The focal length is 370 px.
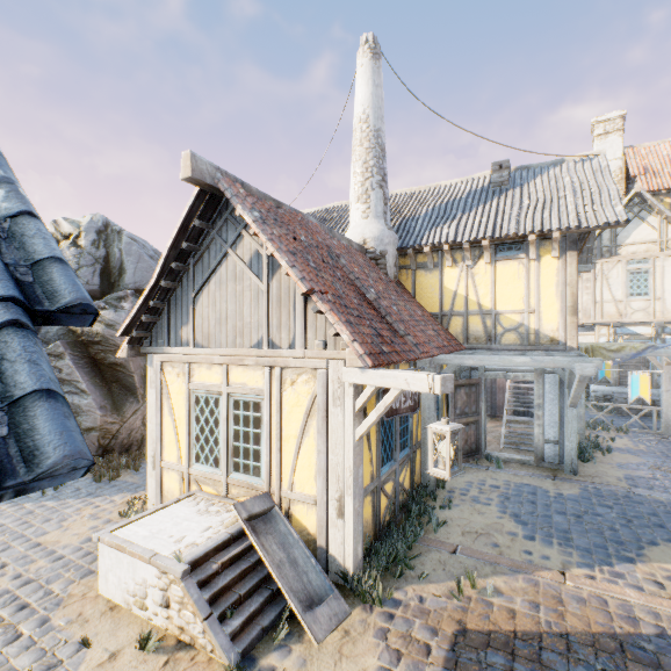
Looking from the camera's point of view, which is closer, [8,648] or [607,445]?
[8,648]

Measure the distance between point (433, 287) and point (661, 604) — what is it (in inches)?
311

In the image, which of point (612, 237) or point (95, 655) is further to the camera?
point (612, 237)

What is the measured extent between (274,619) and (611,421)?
45.6 feet

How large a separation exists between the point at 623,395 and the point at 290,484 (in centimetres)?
1737

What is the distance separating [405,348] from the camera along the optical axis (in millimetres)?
6203

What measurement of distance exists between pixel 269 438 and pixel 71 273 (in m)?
4.57

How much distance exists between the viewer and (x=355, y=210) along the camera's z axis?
10.7 m

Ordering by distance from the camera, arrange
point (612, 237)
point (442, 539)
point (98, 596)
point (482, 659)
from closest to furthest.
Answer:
point (482, 659) < point (98, 596) < point (442, 539) < point (612, 237)

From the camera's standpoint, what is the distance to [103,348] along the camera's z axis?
10.1 metres

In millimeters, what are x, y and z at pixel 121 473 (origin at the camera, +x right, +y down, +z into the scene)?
(-5069, 3256, 8827)

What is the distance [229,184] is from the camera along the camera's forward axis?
18.7 feet

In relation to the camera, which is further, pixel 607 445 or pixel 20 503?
pixel 607 445

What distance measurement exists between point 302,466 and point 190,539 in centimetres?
164

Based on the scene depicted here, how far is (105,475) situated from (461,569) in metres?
8.05

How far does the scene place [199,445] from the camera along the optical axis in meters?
6.25

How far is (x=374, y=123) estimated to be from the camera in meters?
10.7

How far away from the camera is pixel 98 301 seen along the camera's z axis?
34.9ft

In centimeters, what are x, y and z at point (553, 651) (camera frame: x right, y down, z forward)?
(228, 332, 385)

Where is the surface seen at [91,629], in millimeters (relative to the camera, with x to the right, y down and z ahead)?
(-2756, 3320, 4198)

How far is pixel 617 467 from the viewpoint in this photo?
936 centimetres

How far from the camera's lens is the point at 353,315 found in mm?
5488

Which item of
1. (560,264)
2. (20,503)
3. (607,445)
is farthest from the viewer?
(607,445)
